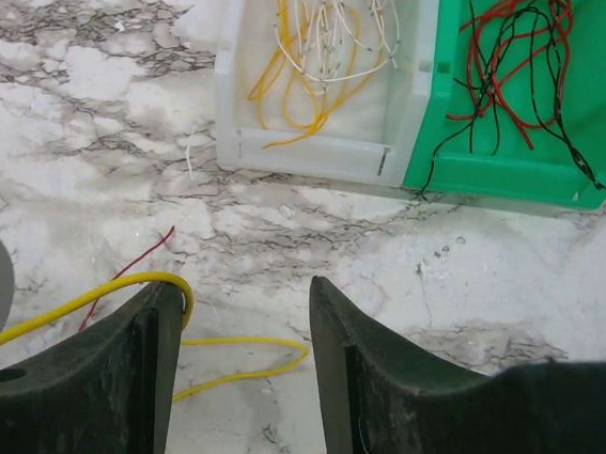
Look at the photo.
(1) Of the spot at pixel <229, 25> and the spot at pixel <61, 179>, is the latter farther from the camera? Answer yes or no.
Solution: Yes
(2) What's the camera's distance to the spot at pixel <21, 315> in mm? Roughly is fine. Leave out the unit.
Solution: 315
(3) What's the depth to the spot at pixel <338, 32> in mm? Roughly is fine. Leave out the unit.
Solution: 340
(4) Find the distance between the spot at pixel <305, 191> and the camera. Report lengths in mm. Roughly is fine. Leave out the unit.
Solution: 330
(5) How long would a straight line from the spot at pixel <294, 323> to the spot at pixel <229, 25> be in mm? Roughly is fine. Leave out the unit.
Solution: 194
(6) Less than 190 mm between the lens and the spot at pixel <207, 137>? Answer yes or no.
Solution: No
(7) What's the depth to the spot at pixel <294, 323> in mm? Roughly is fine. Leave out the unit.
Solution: 319
